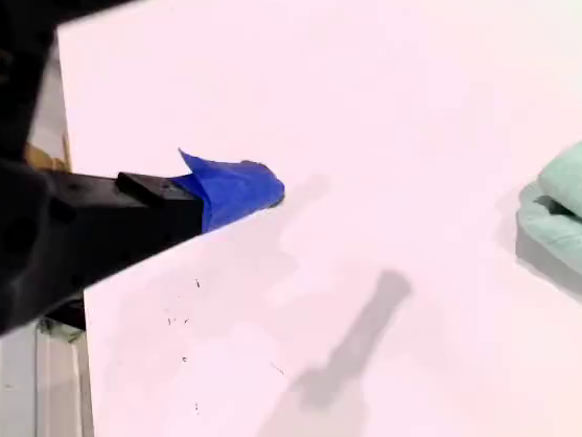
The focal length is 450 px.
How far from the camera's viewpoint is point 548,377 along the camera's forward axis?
13.8cm

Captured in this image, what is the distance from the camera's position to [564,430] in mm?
131

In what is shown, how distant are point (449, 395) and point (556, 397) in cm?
3.2

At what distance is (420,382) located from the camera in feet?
0.527

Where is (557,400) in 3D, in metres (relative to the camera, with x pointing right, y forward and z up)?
(0.079, 0.135, -0.059)

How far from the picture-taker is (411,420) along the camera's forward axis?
0.157m

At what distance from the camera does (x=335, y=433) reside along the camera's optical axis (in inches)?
6.75

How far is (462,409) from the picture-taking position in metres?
0.149

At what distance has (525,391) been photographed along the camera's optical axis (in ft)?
0.462

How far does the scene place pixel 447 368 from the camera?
0.515 ft

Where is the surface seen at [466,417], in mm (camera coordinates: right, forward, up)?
(56, 147, -70)

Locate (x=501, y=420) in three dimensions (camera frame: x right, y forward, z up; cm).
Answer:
(6.5, 14.2, -6.8)

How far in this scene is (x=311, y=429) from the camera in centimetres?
17.8
